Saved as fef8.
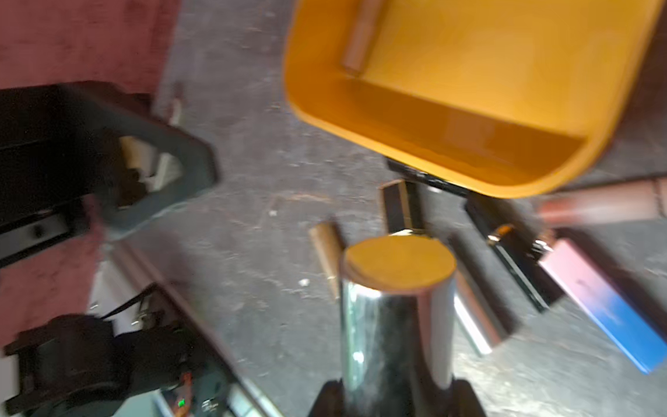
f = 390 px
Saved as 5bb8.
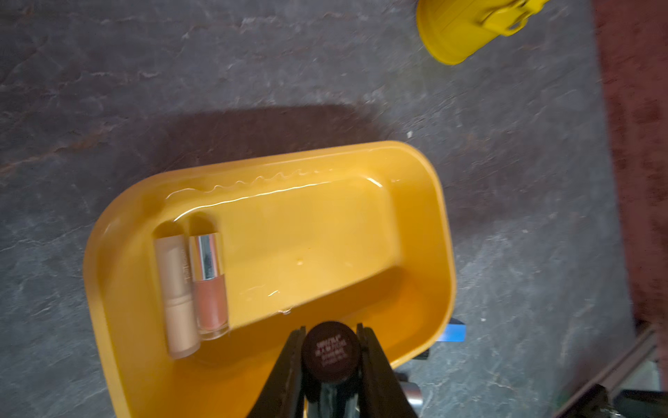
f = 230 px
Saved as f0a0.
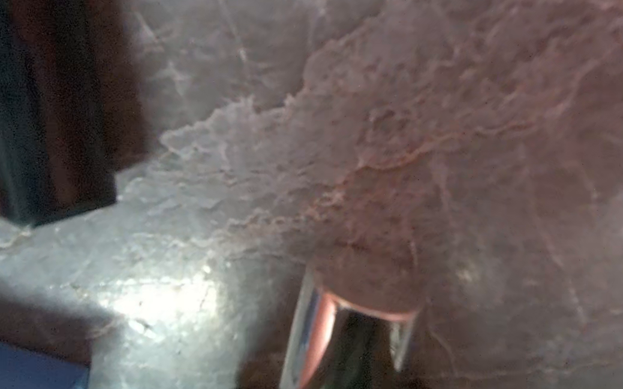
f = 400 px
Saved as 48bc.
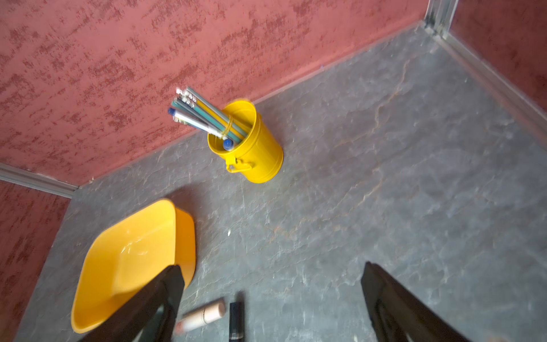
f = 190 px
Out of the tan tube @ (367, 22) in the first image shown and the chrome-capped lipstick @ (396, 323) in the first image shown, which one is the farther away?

the tan tube

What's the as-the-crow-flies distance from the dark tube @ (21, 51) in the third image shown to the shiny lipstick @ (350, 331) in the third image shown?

0.067 m

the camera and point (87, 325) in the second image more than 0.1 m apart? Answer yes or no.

yes

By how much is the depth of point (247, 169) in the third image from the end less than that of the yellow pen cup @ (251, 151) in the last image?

0.148 m

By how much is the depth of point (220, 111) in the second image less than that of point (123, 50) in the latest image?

0.176 m

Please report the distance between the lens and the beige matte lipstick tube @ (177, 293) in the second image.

0.172 m

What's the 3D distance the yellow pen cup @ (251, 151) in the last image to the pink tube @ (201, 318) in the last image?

0.253 m

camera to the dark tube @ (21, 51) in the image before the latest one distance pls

0.063 m

